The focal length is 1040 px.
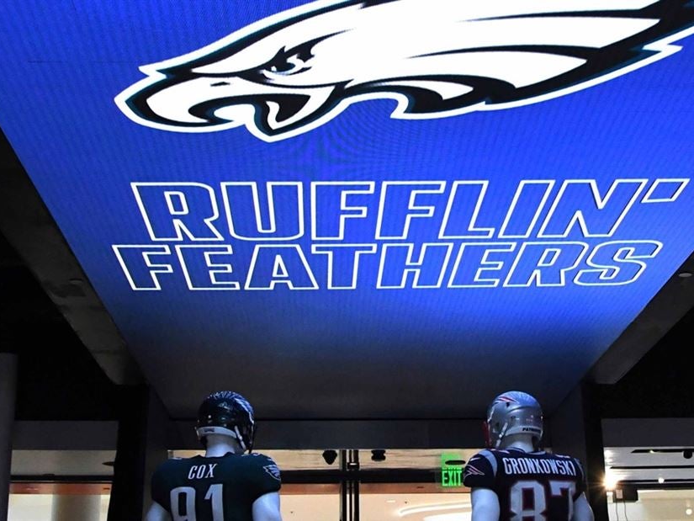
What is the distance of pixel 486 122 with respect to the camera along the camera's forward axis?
5.09 meters

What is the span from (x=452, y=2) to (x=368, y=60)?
19.5 inches

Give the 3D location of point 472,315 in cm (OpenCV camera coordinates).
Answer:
(93, 40, 768)

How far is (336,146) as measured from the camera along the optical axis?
17.4ft

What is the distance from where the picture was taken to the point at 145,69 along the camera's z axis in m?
4.62

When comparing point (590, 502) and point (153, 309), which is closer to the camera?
point (153, 309)

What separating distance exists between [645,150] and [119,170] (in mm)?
2752

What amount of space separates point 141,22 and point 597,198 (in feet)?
9.26

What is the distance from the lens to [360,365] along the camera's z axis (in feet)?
29.1

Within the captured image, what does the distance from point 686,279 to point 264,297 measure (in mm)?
2877

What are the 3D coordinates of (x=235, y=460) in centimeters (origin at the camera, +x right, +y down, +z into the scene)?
(-46, 83, 434)

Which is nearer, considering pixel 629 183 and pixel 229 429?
pixel 229 429

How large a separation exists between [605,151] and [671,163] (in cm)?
41

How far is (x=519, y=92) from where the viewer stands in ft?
15.9

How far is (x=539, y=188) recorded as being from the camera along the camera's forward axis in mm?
5748

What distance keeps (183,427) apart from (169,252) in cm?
461

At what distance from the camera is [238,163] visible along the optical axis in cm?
546

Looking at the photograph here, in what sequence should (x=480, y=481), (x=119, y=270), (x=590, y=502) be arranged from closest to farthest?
1. (x=480, y=481)
2. (x=119, y=270)
3. (x=590, y=502)

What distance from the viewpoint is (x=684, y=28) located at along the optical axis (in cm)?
437

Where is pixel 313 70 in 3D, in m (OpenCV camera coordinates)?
(-0.15, -0.85, 4.66)

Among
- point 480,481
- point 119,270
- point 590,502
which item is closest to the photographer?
point 480,481

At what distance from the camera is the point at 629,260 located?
6691 millimetres
